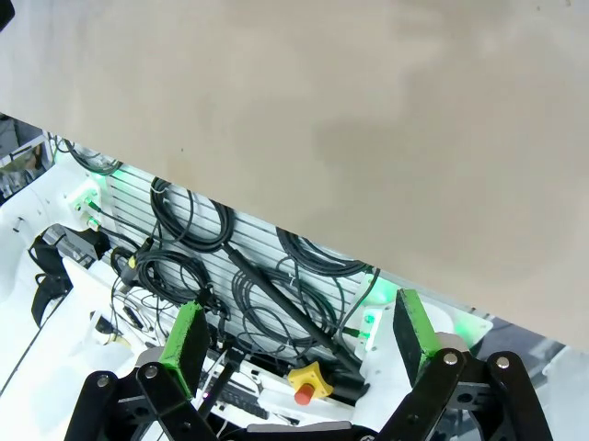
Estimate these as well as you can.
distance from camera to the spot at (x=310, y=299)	21.8 inches.
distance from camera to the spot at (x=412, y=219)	11.2 inches.
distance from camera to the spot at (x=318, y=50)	9.7 inches.
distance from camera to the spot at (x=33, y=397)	25.0 inches.
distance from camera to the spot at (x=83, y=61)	15.7 inches.
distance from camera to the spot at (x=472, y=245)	10.4 inches.
